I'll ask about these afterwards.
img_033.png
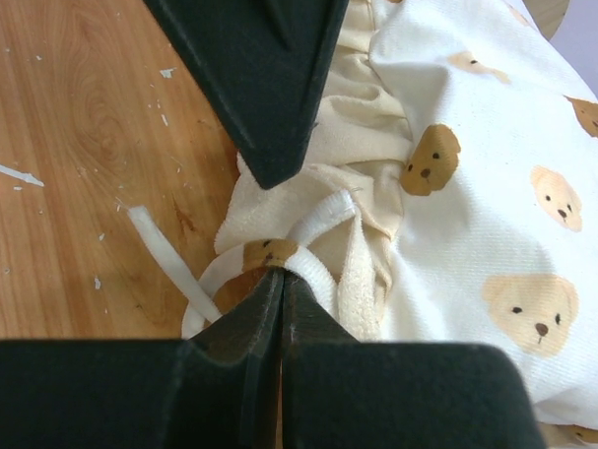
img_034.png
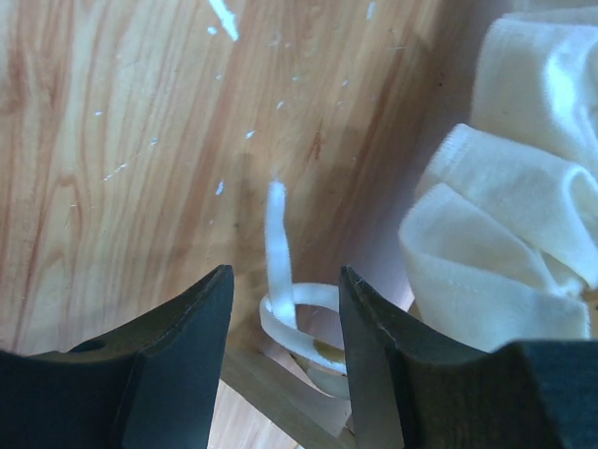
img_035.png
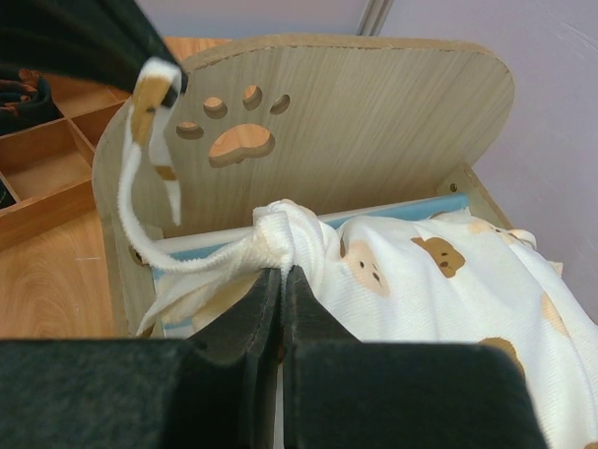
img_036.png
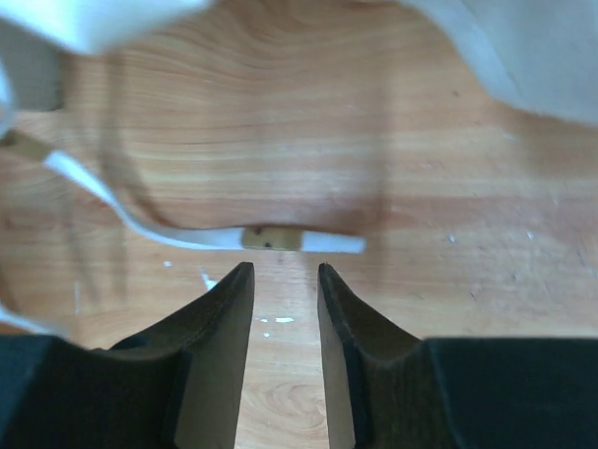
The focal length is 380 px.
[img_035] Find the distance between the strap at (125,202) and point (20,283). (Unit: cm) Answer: ~30.9 centimeters
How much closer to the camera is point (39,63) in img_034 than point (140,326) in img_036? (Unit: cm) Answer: 12.6 centimeters
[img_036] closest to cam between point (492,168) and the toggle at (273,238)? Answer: Point (492,168)
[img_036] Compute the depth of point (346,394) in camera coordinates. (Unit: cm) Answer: ~6.8 centimeters
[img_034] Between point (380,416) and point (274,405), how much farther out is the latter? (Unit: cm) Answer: ~11.2 centimeters
